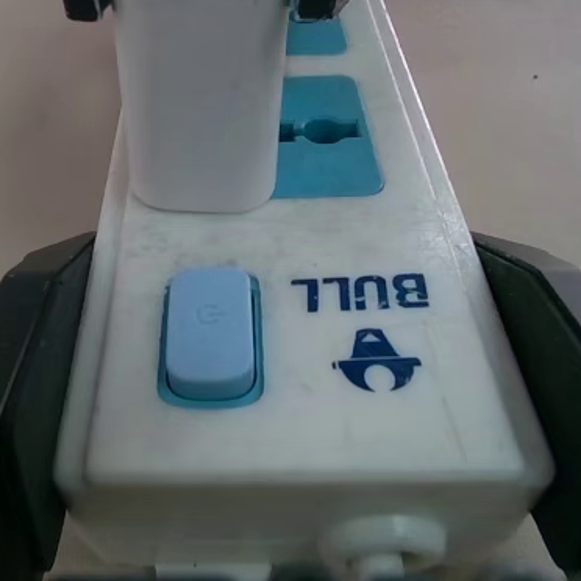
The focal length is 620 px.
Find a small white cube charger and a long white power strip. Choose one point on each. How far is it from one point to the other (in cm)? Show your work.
Small white cube charger: pixel (194, 36), depth: about 7.5 cm
Long white power strip: pixel (342, 302), depth: about 8.3 cm
Difference across the image: about 3.9 cm
Depth difference = 8.3 - 7.5 = 0.8 cm
Distance = sqrt(difference across the image^2 + depth difference^2) = sqrt(3.9^2 + 0.8^2) = 4.0 cm
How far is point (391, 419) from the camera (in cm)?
7.1
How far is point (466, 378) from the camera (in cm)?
7.5
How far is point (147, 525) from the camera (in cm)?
7.3
